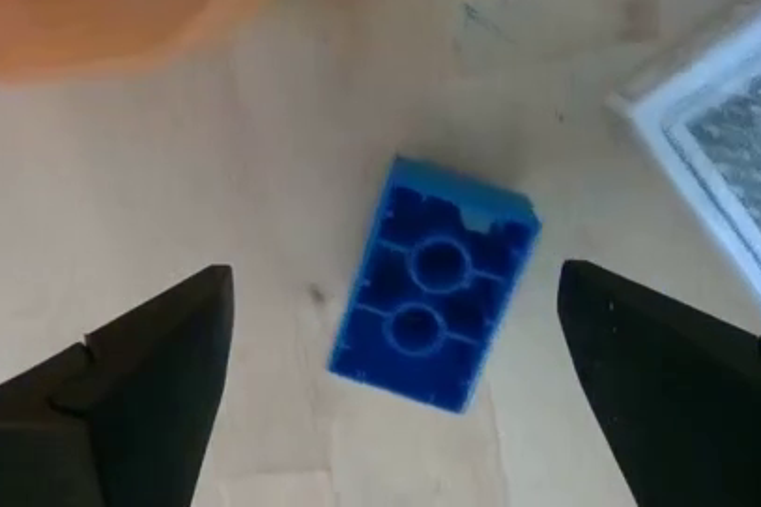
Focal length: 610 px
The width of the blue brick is 32 millimeters.
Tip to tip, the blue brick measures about 51 millimeters.
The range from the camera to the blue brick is 129 millimeters.
